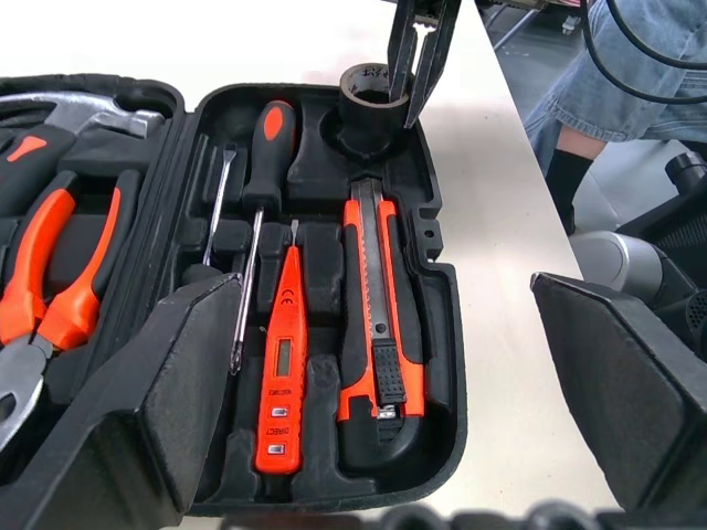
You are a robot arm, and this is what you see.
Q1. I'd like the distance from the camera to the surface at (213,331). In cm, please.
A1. 8.4 centimeters

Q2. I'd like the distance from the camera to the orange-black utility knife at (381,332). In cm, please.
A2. 19.3 centimeters

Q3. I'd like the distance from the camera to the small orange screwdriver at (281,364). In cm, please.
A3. 17.9 centimeters

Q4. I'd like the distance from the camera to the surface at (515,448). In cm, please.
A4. 18.6 centimeters

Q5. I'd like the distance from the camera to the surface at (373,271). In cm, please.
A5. 20.8 centimeters

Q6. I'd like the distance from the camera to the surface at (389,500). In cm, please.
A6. 15.2 centimeters

